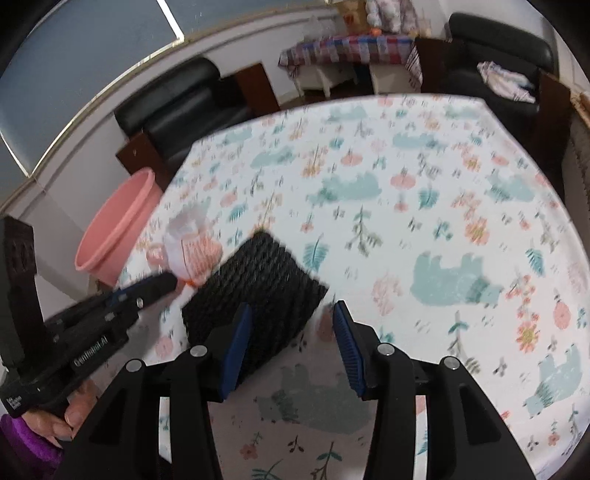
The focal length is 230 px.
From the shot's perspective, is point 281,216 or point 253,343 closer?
point 253,343

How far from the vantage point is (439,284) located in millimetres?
119

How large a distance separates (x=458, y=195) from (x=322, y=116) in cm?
22.6

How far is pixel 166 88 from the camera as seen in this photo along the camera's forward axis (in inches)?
41.98

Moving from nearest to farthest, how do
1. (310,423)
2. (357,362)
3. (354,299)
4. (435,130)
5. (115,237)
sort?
(357,362) < (310,423) < (354,299) < (435,130) < (115,237)

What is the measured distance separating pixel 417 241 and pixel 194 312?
16.3cm

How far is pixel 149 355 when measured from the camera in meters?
0.155

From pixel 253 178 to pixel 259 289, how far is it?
15.9cm

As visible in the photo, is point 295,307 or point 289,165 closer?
point 295,307

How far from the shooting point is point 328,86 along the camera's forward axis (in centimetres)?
159.3

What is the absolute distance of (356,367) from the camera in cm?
7.2

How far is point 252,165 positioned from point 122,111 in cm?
156.4

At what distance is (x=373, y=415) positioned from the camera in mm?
89

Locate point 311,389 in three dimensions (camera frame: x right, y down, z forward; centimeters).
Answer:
(1.0, 7.7, 10.9)

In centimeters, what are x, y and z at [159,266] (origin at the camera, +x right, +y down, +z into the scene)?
(-11.7, 1.3, 17.3)

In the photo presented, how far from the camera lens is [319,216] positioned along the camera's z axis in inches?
7.26

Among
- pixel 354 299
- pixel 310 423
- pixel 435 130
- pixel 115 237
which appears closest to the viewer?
pixel 310 423

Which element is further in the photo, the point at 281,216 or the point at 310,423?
the point at 281,216

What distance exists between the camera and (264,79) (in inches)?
38.27

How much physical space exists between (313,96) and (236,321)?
7.312 feet

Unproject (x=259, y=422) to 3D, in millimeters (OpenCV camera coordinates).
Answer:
(-20, 99, 104)

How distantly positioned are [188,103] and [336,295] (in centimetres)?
161.3

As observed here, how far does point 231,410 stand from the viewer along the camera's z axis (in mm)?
112
